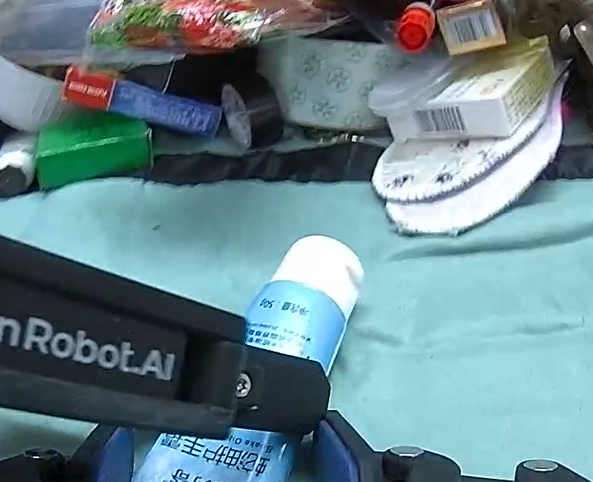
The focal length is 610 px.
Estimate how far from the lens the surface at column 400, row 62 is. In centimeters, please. about 29.7 cm
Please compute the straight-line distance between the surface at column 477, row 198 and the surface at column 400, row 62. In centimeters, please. about 8.9 cm
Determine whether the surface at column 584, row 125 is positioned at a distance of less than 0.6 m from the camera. yes
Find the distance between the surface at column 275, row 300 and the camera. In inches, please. about 6.4 in
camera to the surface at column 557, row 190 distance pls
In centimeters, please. about 26.0 cm
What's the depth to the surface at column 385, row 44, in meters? about 0.294 m
